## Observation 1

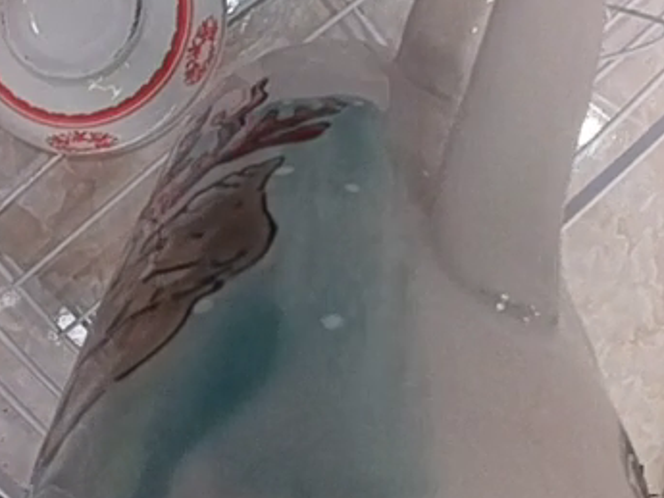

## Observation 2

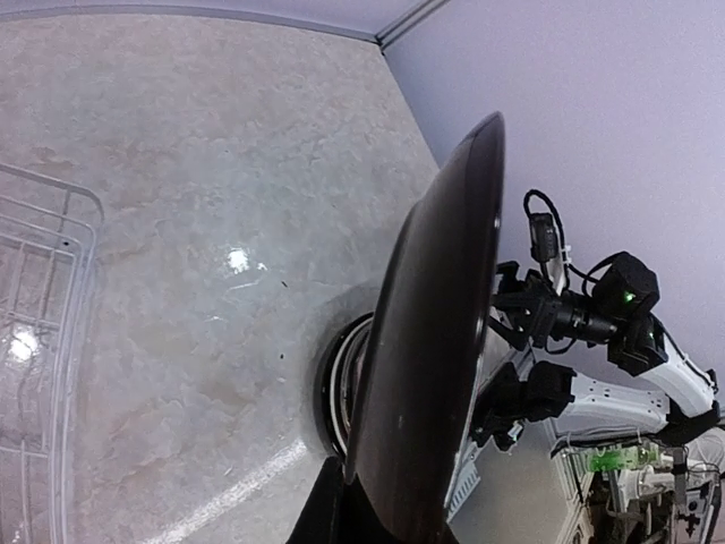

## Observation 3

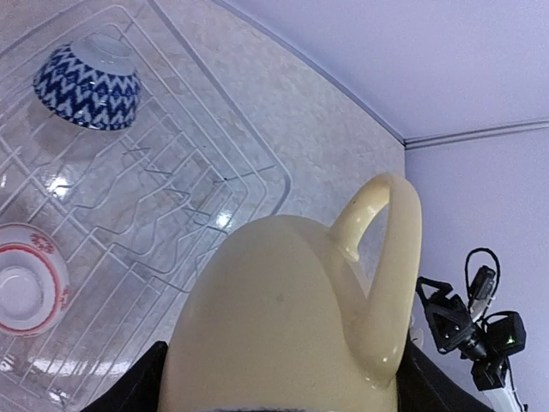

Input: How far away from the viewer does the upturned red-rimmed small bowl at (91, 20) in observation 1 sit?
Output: 20.0 centimeters
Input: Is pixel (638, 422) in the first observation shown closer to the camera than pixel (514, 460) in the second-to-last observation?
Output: yes
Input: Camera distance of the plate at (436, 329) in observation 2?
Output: 7.0 centimeters
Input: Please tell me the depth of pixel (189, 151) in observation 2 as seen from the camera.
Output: 41.0 centimeters
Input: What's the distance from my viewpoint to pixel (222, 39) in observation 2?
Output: 47.9 centimeters
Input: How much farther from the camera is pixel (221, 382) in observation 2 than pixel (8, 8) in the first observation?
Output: 17.7 centimeters
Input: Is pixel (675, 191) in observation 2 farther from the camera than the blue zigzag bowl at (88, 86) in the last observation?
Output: yes
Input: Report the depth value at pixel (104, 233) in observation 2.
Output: 32.4 centimeters
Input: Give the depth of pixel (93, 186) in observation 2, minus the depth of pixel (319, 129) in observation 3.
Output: -27.8 centimeters
